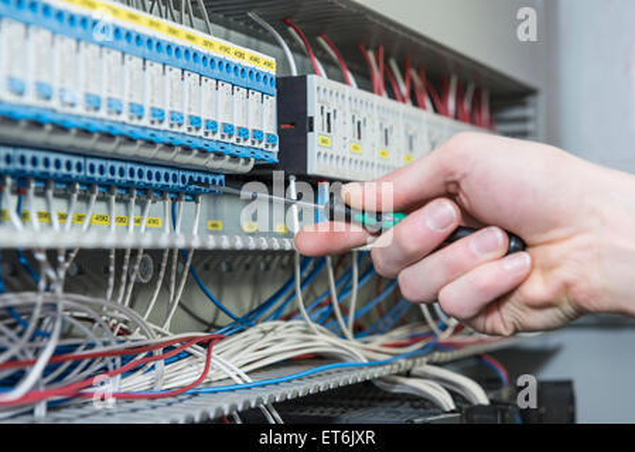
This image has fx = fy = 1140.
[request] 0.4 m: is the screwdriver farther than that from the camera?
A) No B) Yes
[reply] B
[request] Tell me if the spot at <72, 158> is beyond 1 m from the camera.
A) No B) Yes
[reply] A
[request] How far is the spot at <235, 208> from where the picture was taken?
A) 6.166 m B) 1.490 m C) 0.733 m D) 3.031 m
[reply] C
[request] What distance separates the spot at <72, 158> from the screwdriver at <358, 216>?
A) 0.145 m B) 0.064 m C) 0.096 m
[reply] A
